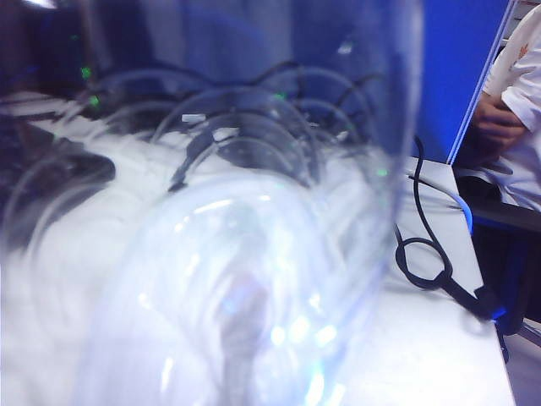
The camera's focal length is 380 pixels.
Give the depth of the surface at [385, 369] relative to the camera. A rough figure will do.
=> About 21 cm
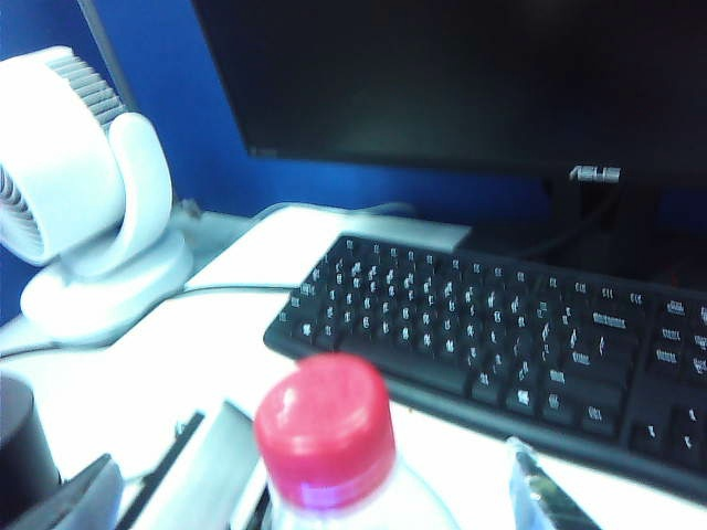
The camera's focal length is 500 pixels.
Give the depth of the surface at [251, 54] relative to the camera. A rough figure will do.
=> About 40 cm
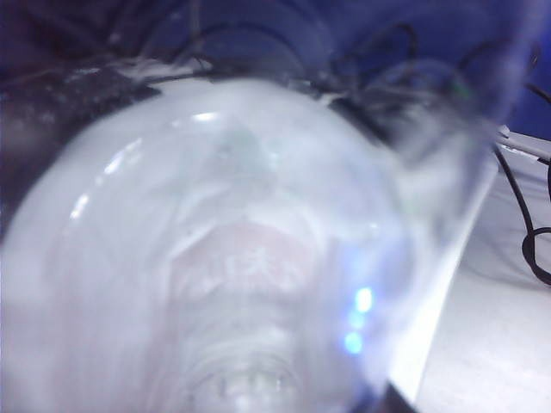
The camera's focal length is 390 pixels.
Give the depth of the surface at [138, 344] relative to the camera. A rough figure will do.
=> About 18 cm
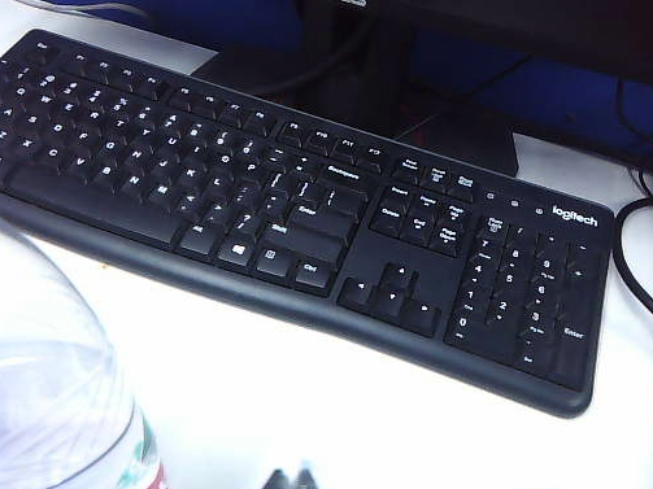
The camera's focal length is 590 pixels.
Give the depth of the surface at [340, 295] relative to the camera. A rough figure will do.
=> About 34 cm
